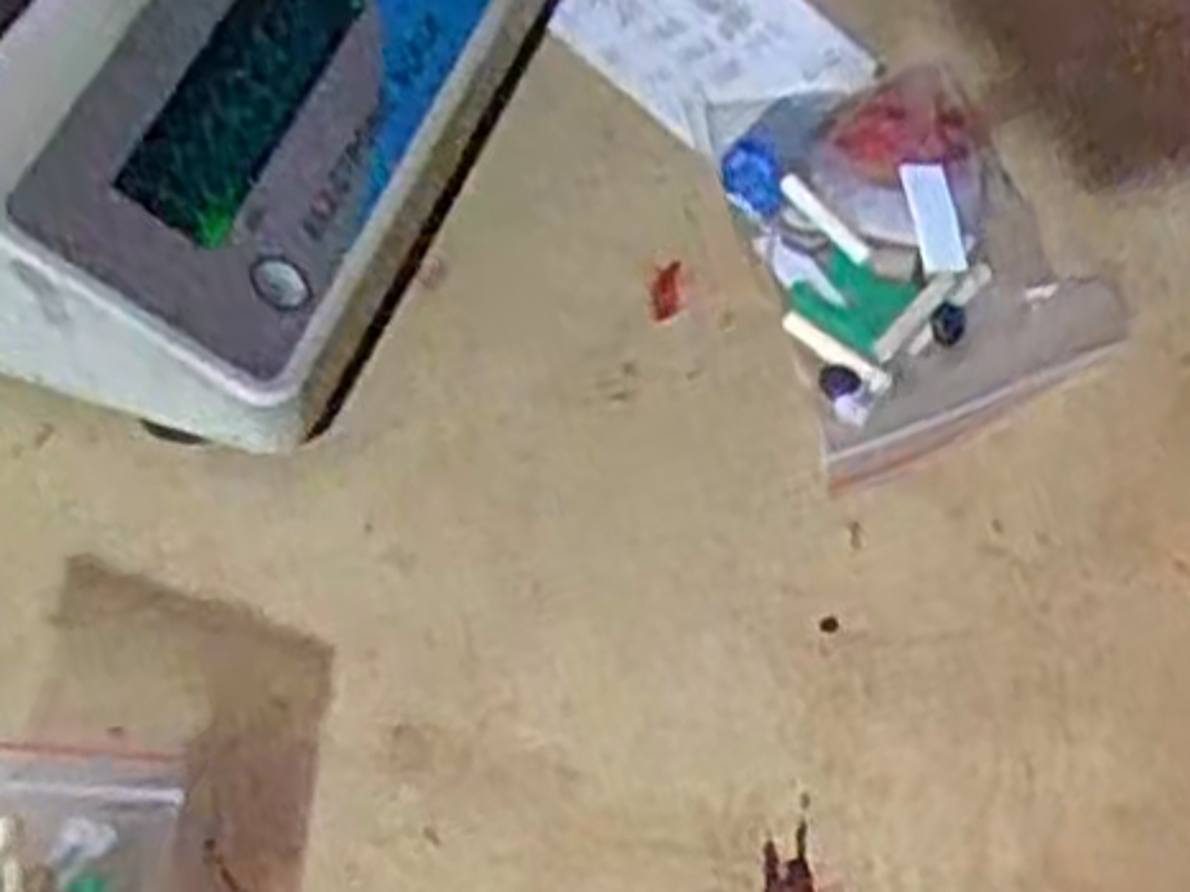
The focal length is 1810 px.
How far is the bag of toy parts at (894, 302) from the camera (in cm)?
43.6
